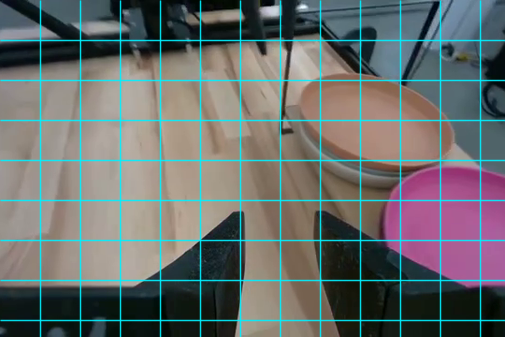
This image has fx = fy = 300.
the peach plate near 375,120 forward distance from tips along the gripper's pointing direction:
31.4 cm
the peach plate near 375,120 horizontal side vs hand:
Right
